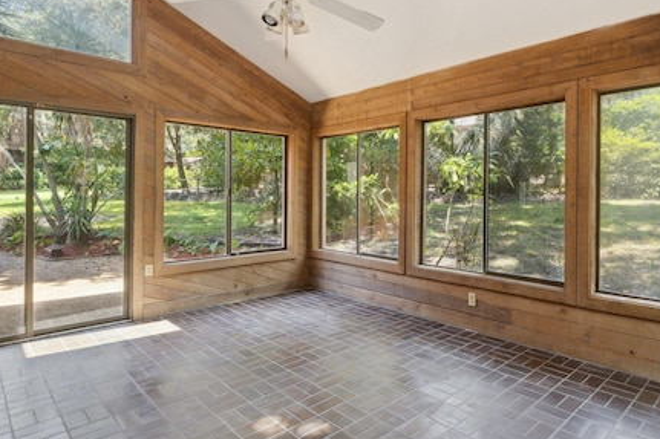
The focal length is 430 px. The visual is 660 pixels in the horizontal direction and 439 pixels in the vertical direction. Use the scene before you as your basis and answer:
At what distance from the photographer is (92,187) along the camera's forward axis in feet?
16.1

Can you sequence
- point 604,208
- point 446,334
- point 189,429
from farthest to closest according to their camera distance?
point 446,334, point 604,208, point 189,429

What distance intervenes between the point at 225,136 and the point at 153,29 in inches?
57.6

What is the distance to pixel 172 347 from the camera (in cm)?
424

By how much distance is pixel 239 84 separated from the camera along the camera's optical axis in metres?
5.79

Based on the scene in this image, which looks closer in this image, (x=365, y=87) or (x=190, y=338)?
(x=190, y=338)

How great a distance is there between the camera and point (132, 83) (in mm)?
5007

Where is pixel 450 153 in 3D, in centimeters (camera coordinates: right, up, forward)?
(142, 77, 478)

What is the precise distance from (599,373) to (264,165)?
4793 millimetres

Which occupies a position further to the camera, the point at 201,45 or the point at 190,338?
the point at 201,45

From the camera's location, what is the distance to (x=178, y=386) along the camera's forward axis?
341 centimetres

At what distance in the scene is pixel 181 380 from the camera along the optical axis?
352 cm

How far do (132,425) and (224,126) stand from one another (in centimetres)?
385

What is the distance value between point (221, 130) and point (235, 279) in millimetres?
1986

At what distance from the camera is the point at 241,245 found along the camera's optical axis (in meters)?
6.07

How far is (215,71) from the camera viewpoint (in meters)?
5.57

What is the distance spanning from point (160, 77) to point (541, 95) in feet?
13.8

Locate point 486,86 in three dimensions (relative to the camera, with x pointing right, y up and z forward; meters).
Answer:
(1.63, 1.38, 4.21)

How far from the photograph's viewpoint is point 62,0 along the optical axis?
464 cm

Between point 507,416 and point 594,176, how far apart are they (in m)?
2.14

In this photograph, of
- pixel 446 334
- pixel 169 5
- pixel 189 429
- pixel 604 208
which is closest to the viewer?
pixel 189 429

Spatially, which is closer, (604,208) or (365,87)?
(604,208)

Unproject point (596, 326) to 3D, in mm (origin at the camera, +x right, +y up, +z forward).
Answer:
(2291, -919, 3432)
